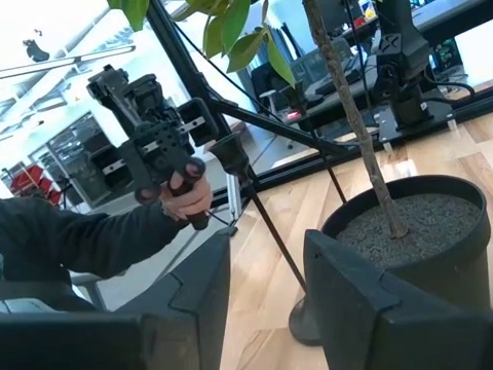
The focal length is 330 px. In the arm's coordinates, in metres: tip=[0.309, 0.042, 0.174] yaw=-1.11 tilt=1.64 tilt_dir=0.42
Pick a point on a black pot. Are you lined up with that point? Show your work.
Black pot: pixel (417, 247)
Spot straight below the gripper: below the picture
Offset right in the picture ≈ 0.078 m
Offset up in the picture ≈ 0.115 m
Picture right, in the arm's axes = (cos(yaw), sin(yaw)) = (cos(-1.11), sin(-1.11)) = (0.445, -0.896)
Picture up, in the arm's axes = (-sin(yaw), cos(yaw)) = (0.896, 0.445)
Move = offset right × picture right + offset up × picture up = 0.078 × (0.445, -0.896) + 0.115 × (0.896, 0.445) = (0.138, -0.019) m
Target = tip + move = (0.309, 0.042) + (0.138, -0.019) = (0.447, 0.023) m
Length of the move = √(0.138² + (-0.019)²) = 0.139 m
Lined up (within 0.02 m)? 0.139 ≥ 0.02, so no
